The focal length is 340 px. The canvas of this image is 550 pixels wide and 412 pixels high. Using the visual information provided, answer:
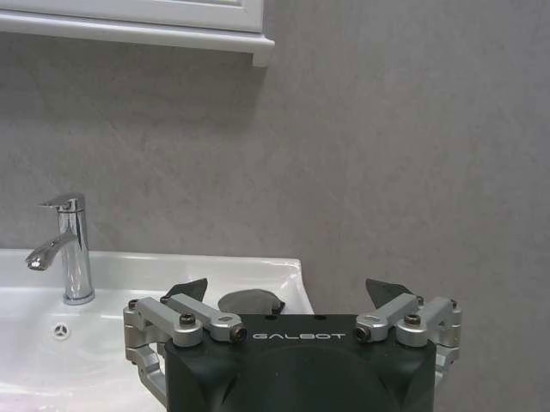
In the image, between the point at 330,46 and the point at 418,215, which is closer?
the point at 330,46

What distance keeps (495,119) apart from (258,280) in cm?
56.6

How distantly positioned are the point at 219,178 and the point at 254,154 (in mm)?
82

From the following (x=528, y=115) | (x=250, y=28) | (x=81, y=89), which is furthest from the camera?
(x=528, y=115)

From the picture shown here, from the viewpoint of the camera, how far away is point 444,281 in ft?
2.349

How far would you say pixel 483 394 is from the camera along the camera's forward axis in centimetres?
77.9

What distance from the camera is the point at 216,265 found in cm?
64.7

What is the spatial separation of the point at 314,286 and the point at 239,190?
0.254m

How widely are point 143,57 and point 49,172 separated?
0.894 feet

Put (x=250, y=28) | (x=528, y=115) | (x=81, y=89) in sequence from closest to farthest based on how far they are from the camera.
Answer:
1. (x=250, y=28)
2. (x=81, y=89)
3. (x=528, y=115)

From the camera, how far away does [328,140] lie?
2.107 ft

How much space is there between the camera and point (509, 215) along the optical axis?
0.696 metres

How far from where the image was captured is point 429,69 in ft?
2.065

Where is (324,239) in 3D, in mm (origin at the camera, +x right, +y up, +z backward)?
(111, -61, -682)

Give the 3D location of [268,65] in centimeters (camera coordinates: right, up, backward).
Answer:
(-0.2, 26.1, -60.7)

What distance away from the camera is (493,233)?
70.1 centimetres

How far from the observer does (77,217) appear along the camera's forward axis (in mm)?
547

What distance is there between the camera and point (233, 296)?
551 mm

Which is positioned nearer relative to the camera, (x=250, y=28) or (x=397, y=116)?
(x=250, y=28)

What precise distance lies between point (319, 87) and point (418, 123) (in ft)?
0.686

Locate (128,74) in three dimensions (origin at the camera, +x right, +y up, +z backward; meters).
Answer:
(-0.251, 0.240, -0.591)

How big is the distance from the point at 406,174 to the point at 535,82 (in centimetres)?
30.6
